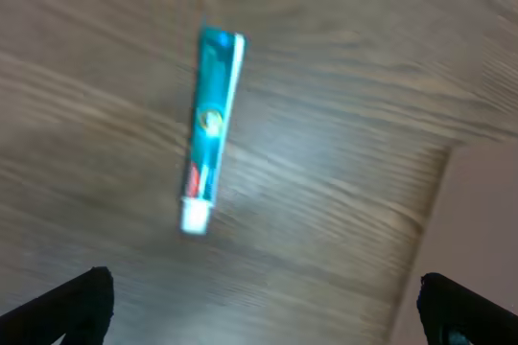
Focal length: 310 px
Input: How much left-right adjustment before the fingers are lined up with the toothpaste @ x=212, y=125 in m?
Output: 0.039 to the left
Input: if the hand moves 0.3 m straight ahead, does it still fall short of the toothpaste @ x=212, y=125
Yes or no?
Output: No.
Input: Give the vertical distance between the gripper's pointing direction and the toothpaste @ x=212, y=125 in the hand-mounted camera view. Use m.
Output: 0.006 up
